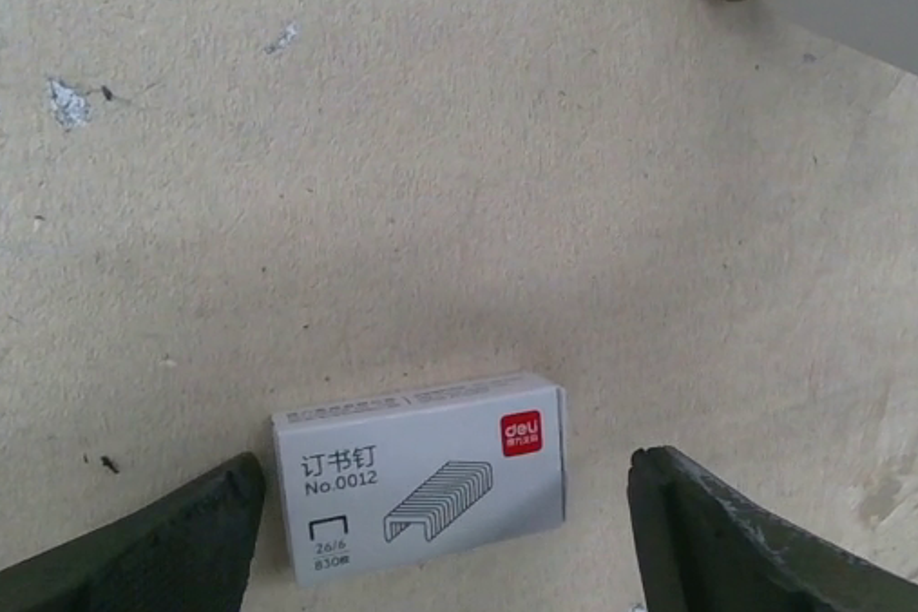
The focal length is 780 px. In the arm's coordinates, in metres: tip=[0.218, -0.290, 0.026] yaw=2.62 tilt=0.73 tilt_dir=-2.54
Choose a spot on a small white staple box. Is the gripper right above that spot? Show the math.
Small white staple box: pixel (420, 471)
Going straight down, the gripper lands at: (457, 464)
Offset right in the image ≈ -0.008 m
Offset up in the image ≈ -0.001 m
Image right, in the arm's axes = (cos(yaw), sin(yaw)) = (cos(2.62), sin(2.62)) = (-0.867, 0.498)
Image up, in the arm's axes = (-sin(yaw), cos(yaw)) = (-0.498, -0.867)
Move = offset right * image right + offset up * image up = -0.008 * (-0.867, 0.498) + (-0.001) * (-0.498, -0.867) = (0.007, -0.003) m
Goal = tip + move = (0.218, -0.290) + (0.007, -0.003) = (0.225, -0.293) m
Distance to move = sqrt(0.007^2 + (-0.003)^2) = 0.008 m
Lined up (within 0.02 m)? 0.008 < 0.02, so yes
